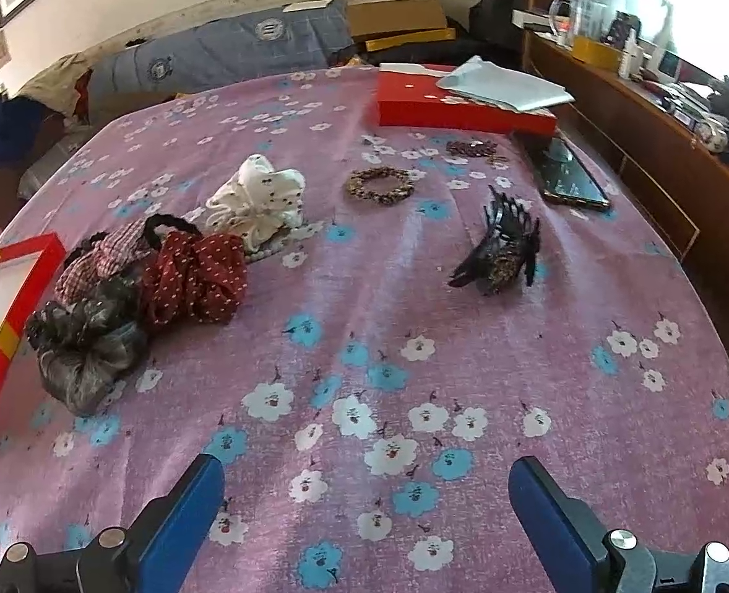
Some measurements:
Distance of the hair clip at (500, 252) relative to pixel (70, 347) (cm)? Tell me briefly.
Roughly 29.4 centimetres.

For this image, determine the depth of the hair clip at (500, 252). Measure in cm. Tell me briefly.
24.2 centimetres.

Is it pixel (161, 528) or pixel (587, 478) that's farther from the camera? Answer in a sentence.
Pixel (587, 478) is the farther one.

Could you estimate how far pixel (347, 465) is from the camera (cm)? Answer in a sentence.
The depth is 18.0 centimetres.

How far from the camera would you say pixel (438, 590) is (cm)? Answer in a sentence.
The depth is 13.4 centimetres.

What distance is pixel (247, 316) from the camera at (cm)? Tell me briefly.
Around 25.2 centimetres.

